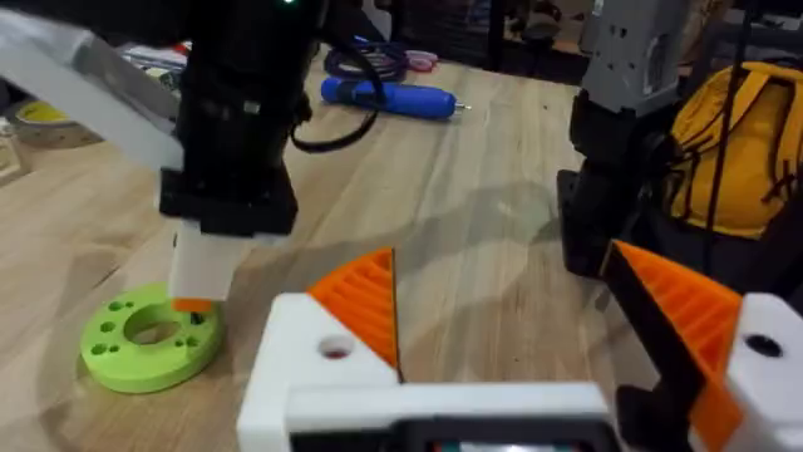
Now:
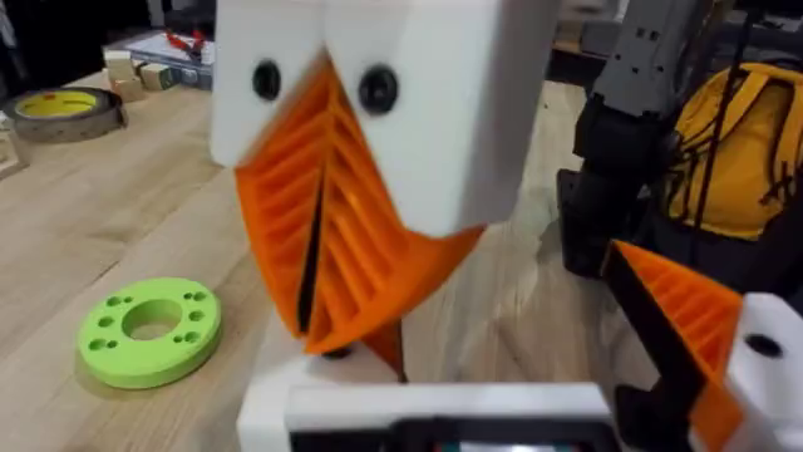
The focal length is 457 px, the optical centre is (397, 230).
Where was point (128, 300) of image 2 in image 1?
[129, 305]
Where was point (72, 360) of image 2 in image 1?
[74, 365]
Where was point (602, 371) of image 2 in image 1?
[604, 370]
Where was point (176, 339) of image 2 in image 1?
[177, 343]
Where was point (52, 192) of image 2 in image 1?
[53, 198]
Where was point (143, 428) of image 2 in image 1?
[146, 432]
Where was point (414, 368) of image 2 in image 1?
[412, 368]
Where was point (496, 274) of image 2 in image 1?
[496, 275]
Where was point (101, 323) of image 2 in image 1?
[102, 328]
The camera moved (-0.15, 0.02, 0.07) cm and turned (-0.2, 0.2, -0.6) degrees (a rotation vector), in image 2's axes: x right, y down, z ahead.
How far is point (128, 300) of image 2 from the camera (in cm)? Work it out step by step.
In image 1: (129, 305)
Lens distortion: small
Without the rotation = (129, 305) rotated by (0.2, -0.2, 0.6) degrees = (126, 301)
Disparity in x = 126 - 128 = -2 px, too small to triangulate
Depth by eye ≈ 33.1 cm
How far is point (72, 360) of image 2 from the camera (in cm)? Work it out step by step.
In image 1: (74, 365)
Lens distortion: small
Without the rotation = (74, 365) rotated by (0.2, -0.2, 0.6) degrees = (71, 360)
Disparity in x = 71 - 72 = -1 px, too small to triangulate
Depth by eye ≈ 30.6 cm
